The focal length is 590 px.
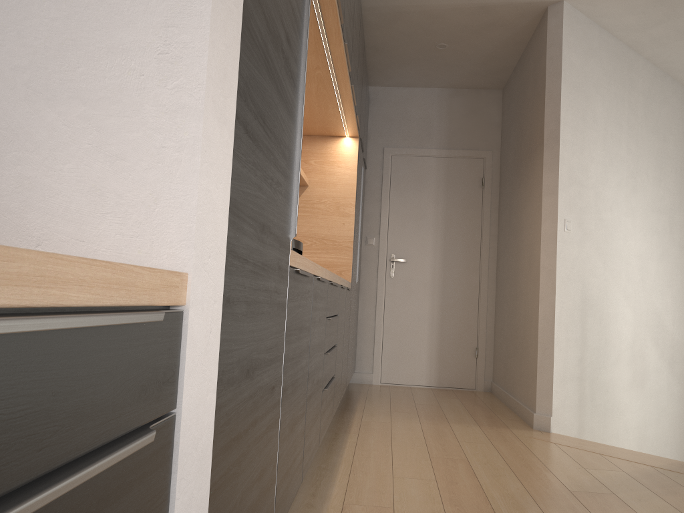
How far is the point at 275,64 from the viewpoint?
1.21 meters

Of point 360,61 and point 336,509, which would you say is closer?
point 336,509

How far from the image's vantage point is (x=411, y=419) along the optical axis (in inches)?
147

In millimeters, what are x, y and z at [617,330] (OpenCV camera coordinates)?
(1930, 517, 4149)

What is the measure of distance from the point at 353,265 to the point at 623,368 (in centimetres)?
205

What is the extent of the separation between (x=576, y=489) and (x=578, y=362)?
149cm

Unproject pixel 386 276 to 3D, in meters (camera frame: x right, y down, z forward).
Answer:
(0.40, 0.18, 5.30)

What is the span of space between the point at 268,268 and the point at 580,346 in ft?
10.2

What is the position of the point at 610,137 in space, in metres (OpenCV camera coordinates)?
(1.88, -0.83, 4.14)

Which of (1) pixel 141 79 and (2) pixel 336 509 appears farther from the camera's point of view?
(2) pixel 336 509

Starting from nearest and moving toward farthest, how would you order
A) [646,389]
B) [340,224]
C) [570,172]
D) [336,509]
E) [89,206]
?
[89,206], [336,509], [570,172], [340,224], [646,389]

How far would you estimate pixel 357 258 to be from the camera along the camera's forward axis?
464 cm

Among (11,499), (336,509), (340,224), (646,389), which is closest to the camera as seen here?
(11,499)

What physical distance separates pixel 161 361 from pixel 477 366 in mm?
4791

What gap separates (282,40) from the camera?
50.3 inches

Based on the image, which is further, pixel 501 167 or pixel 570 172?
pixel 501 167

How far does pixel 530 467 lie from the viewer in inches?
108

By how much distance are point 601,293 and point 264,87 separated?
3.50 metres

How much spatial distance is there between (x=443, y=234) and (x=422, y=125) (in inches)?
40.1

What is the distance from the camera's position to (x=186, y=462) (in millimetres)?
766

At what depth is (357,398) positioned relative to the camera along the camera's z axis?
443cm

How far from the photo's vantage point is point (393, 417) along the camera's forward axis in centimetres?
376

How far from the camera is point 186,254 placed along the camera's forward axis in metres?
0.75
